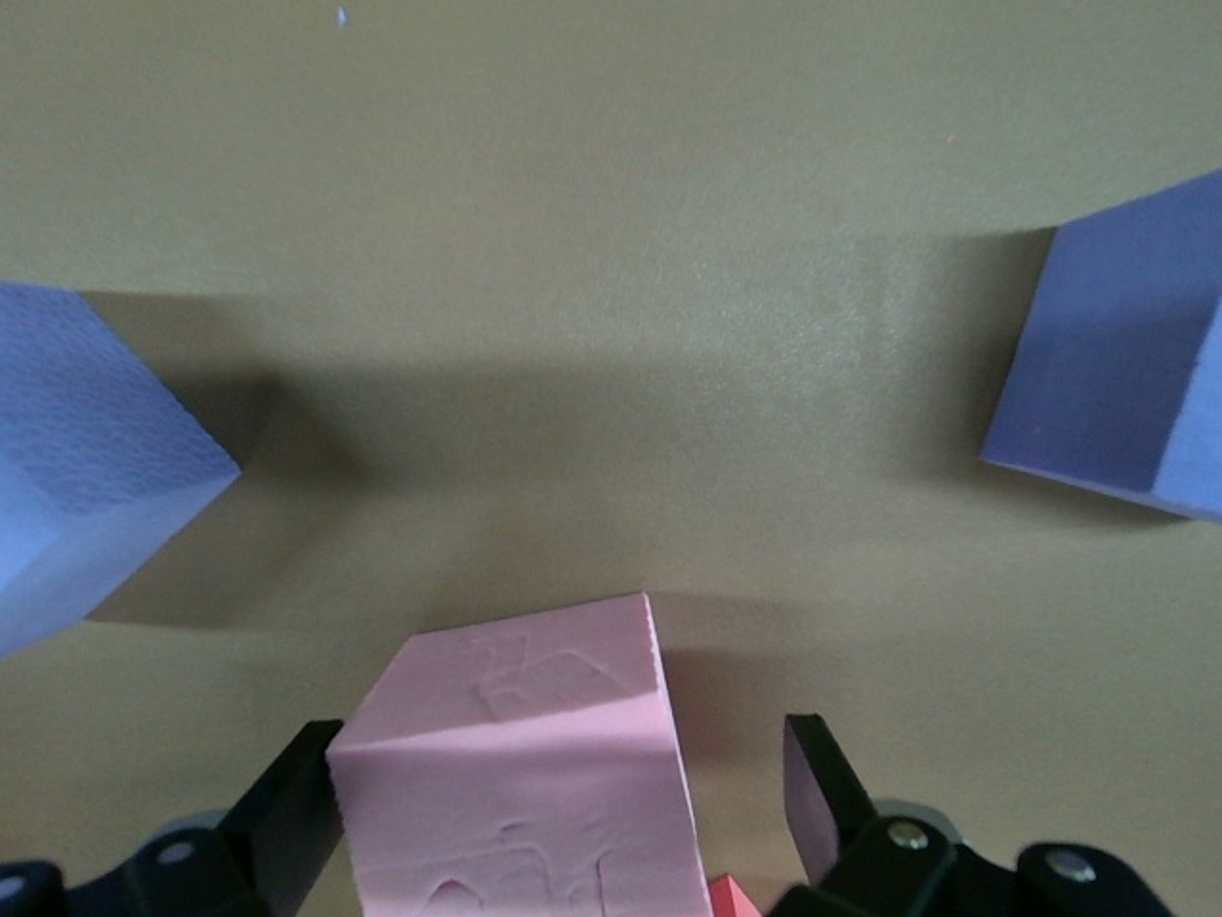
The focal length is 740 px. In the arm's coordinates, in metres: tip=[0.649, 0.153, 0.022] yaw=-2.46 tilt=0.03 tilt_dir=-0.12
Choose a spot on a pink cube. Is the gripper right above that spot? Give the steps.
Pink cube: pixel (518, 772)
Going straight down, the gripper lands at: (566, 730)
Gap right in the image ≈ -0.005 m
Gap up in the image ≈ 0.009 m (measured parallel to the ground, though from here the point appears below the landing spot)
Image right, in the arm's axes = (cos(yaw), sin(yaw)) = (cos(-2.46), sin(-2.46)) = (-0.777, -0.630)
Image up, in the arm's axes = (-sin(yaw), cos(yaw)) = (0.630, -0.777)
Move = gap right × image right + gap up × image up = -0.005 × (-0.777, -0.630) + 0.009 × (0.630, -0.777) = (0.010, -0.004) m
Goal = tip + move = (0.649, 0.153) + (0.010, -0.004) = (0.659, 0.149) m
Distance to move = √(0.010² + (-0.004)²) = 0.011 m
Lined up (within 0.02 m)? 0.011 < 0.02, so yes
